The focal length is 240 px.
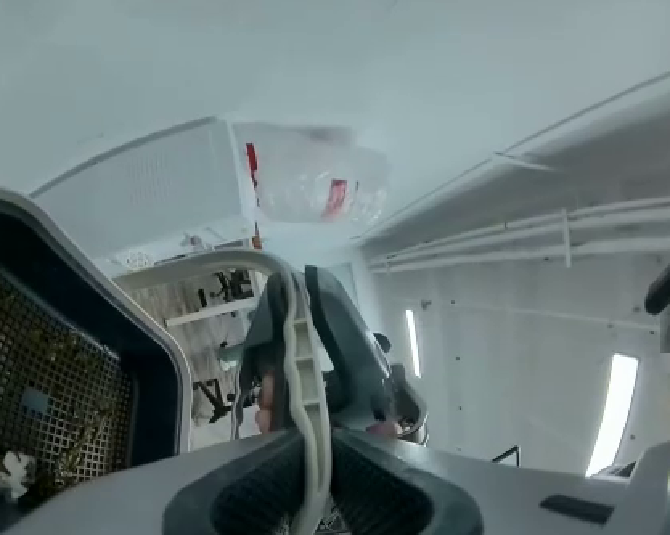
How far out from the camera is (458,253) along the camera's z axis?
2411 millimetres

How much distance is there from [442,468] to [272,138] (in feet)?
2.604

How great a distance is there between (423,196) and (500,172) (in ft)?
1.941

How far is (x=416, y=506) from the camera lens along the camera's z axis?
0.049m

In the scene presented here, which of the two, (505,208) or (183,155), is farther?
(505,208)

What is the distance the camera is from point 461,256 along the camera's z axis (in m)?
2.347

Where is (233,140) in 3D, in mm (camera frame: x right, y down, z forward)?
(-254, -342, 588)

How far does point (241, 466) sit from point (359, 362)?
0.090 metres

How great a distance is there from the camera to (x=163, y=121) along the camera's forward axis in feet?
1.654

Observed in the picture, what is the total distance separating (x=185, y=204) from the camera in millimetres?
545

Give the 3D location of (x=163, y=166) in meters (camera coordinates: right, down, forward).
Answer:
(-0.432, -0.283, 0.536)

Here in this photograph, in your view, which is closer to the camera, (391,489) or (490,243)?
(391,489)

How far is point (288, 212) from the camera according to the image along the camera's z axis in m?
0.767

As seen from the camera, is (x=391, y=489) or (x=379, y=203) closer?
(x=391, y=489)

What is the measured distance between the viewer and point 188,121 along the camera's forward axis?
547 mm

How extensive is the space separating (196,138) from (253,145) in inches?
6.11

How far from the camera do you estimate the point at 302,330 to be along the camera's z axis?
115 millimetres

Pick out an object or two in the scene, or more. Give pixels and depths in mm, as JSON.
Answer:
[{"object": "handle", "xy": [304, 375], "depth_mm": 102}]
